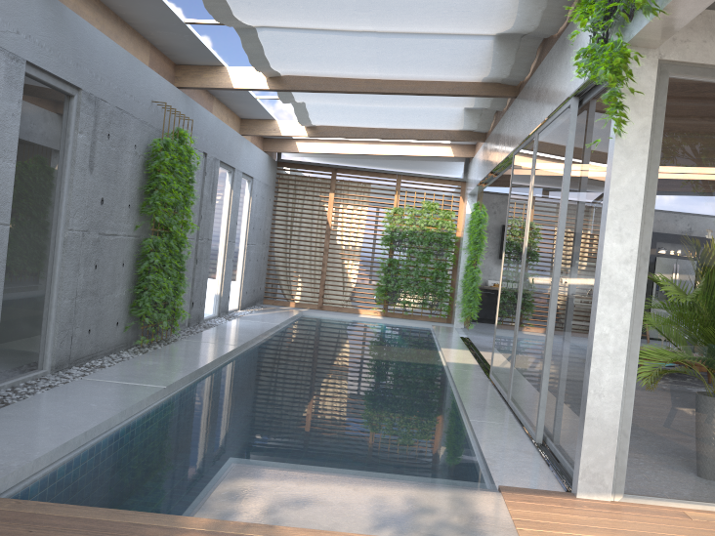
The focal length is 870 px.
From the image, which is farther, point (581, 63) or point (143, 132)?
point (143, 132)

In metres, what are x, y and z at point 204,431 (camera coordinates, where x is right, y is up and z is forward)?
(-1.11, -1.18, 6.38)

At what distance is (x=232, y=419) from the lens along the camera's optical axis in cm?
688

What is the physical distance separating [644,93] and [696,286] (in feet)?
3.94

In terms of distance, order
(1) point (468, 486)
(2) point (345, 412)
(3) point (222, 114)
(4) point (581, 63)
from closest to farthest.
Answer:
(4) point (581, 63)
(1) point (468, 486)
(2) point (345, 412)
(3) point (222, 114)

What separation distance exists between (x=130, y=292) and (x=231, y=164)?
5.02 m

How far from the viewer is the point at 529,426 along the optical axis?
23.3 feet

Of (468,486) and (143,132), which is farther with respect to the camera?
(143,132)

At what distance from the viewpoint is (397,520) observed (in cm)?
437

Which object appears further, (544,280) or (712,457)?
(544,280)

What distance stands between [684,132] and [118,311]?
6.24m

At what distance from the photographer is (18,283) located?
697cm

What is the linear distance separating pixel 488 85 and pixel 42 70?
5497 mm

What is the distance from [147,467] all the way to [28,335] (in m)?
2.54

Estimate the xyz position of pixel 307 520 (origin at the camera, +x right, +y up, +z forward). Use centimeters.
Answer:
(-24, -123, 426)

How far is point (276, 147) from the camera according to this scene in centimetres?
1736

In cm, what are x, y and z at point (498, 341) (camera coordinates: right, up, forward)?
(162, -84, 987)

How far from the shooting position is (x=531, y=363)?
7.33 metres

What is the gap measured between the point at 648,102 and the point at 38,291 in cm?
508

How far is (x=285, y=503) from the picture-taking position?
4512mm

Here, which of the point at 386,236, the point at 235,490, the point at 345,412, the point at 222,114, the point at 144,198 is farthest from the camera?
the point at 386,236

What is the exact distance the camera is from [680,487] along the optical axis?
5120 millimetres

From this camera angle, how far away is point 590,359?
5109mm
